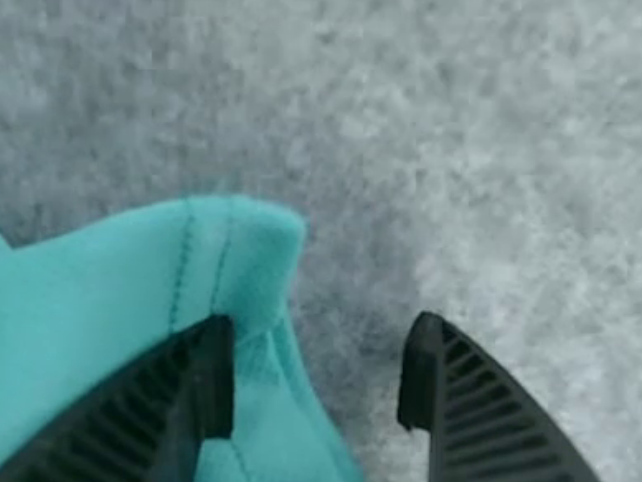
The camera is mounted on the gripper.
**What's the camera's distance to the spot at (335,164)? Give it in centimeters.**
Approximately 13.4 cm.

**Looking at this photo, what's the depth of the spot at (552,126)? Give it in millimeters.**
Approximately 144 mm.

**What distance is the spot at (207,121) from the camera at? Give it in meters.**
Approximately 0.130 m.

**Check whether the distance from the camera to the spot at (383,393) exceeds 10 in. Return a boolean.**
False

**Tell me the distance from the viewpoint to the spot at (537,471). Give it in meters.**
Approximately 0.093 m.

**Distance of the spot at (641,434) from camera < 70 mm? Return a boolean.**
False

